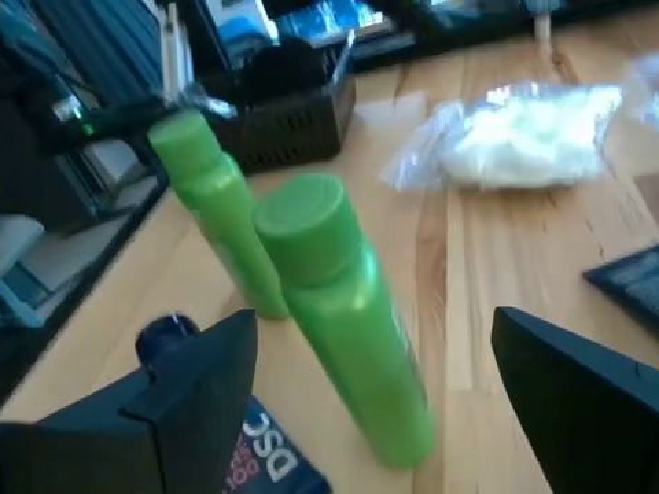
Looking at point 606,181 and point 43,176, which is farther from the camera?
point 43,176

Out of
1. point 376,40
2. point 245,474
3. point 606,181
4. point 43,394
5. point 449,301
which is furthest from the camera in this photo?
point 376,40

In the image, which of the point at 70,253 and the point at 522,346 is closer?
the point at 522,346

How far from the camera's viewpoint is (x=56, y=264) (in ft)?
7.115

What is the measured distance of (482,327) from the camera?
0.568 feet

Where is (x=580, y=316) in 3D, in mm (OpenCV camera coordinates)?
(94, 26, 163)

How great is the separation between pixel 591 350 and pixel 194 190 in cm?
14.2

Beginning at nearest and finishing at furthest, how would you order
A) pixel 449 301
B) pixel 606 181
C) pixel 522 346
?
pixel 522 346 < pixel 449 301 < pixel 606 181

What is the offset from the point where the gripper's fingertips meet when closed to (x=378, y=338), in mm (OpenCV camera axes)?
(-1, 4, 0)

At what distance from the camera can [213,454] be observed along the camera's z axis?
0.256ft

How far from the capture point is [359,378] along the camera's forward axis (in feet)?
0.374

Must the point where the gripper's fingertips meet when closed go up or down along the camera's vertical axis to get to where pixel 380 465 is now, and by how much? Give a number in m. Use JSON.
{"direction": "down", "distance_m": 0.055}

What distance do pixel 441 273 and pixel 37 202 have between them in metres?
2.691

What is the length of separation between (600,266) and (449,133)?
0.119m

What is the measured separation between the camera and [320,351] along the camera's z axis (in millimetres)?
110

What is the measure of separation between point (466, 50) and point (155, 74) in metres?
2.633

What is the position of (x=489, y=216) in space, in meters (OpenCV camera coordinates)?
(0.080, -0.015, 0.220)

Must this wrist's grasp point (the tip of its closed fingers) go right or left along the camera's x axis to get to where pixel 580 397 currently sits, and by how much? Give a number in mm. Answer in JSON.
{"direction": "right", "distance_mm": 29}

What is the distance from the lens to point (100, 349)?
242mm

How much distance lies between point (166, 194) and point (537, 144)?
27.9 centimetres

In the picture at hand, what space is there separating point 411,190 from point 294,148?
0.314 ft

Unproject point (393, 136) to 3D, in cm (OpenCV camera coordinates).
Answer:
(4.5, -7.8, 31.2)

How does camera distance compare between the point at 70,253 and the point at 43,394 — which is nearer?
the point at 43,394

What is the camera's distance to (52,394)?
0.228m

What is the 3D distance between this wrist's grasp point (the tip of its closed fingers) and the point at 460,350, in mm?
74

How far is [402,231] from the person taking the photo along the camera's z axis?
233 mm

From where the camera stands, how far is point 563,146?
207 mm
